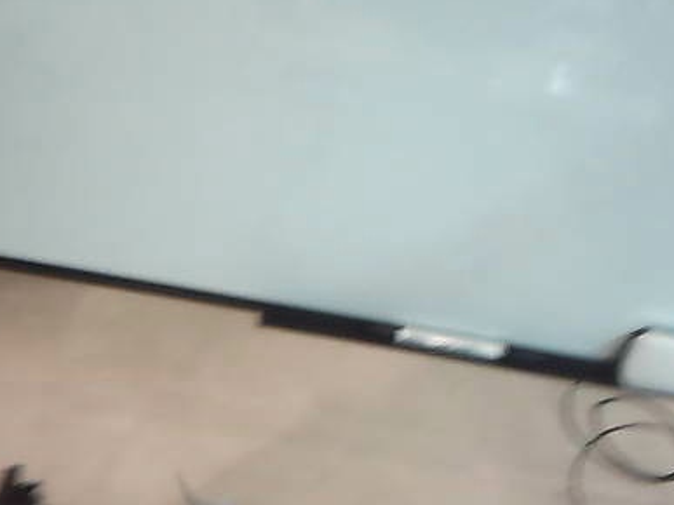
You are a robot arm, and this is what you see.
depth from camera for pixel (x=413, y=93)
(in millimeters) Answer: Around 662 mm.
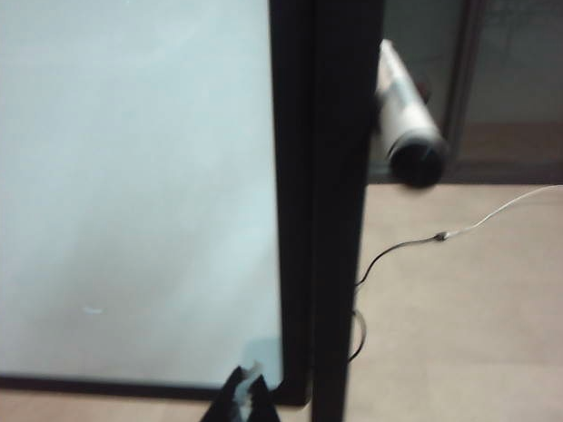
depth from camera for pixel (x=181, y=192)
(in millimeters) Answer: Around 185 mm.
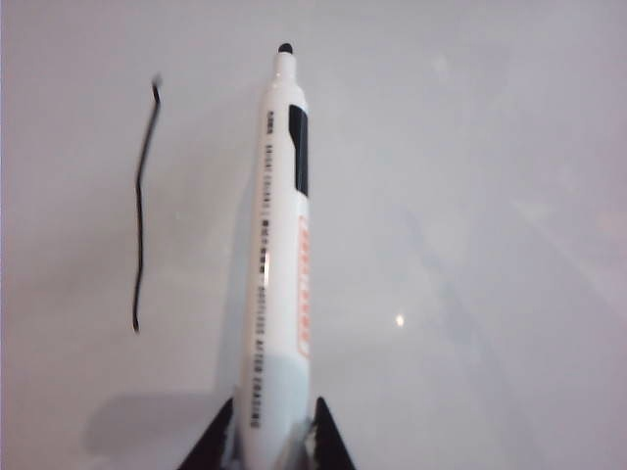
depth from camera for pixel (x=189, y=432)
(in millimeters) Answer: Around 252 mm.
